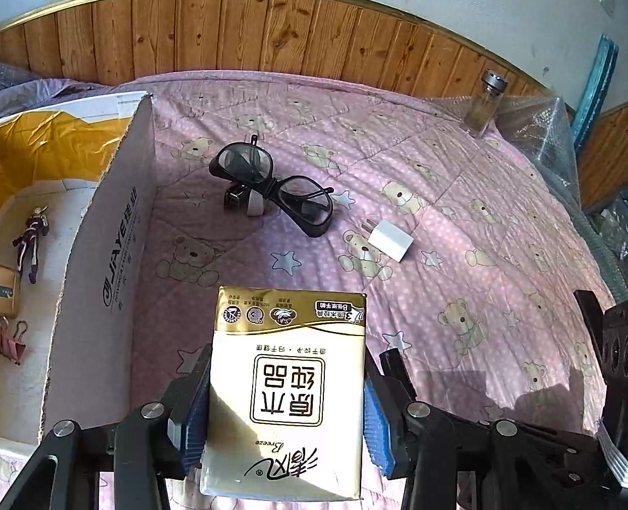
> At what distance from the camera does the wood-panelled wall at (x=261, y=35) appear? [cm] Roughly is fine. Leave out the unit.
51
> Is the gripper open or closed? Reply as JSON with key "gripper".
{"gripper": "closed around an object"}
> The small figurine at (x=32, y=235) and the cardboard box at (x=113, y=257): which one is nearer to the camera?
cardboard box
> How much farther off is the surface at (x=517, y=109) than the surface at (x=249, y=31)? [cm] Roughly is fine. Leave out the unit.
20
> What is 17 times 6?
17 times 6 is 102.
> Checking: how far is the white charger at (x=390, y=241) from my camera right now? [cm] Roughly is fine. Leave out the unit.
32
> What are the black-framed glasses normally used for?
They are worn over the eyes to help someone see or to shield their eyes.
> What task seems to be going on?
The gripper seems to be picking up a gold and white tissue pack, perhaps to put it in the open box.
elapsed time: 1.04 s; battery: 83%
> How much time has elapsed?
1.04 s
